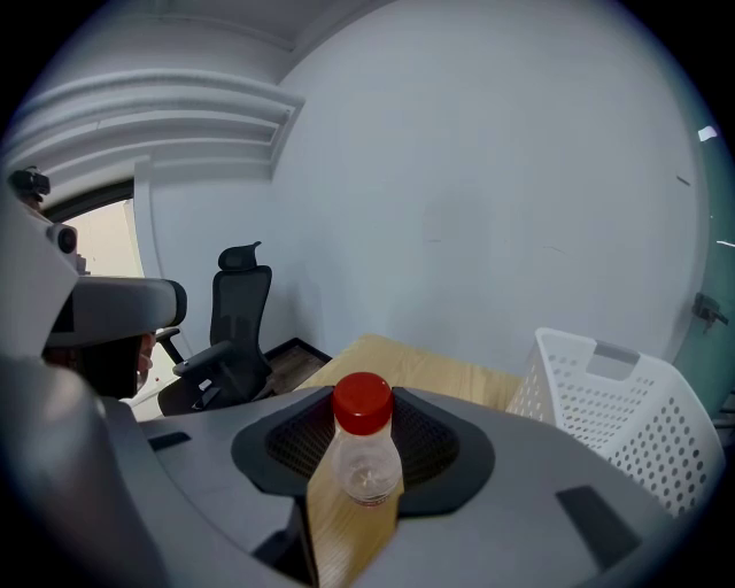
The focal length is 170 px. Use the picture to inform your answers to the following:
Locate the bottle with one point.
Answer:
[365, 462]

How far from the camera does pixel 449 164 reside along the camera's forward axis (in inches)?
19.63

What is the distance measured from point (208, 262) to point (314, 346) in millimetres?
1109

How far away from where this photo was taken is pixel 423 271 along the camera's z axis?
71.3cm

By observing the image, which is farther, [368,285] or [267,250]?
[267,250]

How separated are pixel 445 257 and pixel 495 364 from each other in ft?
1.68

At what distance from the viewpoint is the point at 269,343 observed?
1545 mm

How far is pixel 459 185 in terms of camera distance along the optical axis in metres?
0.51

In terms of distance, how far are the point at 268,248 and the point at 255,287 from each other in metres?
0.67

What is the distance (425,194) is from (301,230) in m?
0.85

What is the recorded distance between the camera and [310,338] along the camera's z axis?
4.984 ft

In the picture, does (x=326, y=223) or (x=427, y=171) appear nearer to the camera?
(x=427, y=171)

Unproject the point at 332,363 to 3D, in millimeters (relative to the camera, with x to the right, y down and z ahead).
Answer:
(-87, 162, 442)

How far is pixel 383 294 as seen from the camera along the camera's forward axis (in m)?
0.88

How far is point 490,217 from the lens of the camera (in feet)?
1.60

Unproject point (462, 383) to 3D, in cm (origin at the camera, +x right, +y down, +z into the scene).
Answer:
(22.9, 19.1, 36.0)

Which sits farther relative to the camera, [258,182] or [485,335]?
[258,182]

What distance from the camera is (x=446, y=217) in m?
0.58
